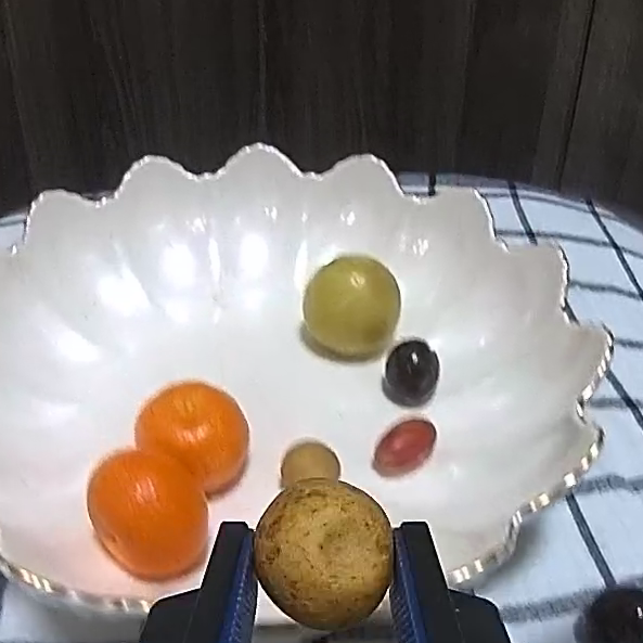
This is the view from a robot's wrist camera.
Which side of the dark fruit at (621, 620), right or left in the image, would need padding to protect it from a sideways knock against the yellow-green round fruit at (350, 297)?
left
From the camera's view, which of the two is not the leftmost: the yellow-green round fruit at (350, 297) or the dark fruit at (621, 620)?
the dark fruit
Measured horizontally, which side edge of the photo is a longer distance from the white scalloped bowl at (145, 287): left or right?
right
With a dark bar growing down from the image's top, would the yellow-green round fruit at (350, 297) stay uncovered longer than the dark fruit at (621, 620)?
no
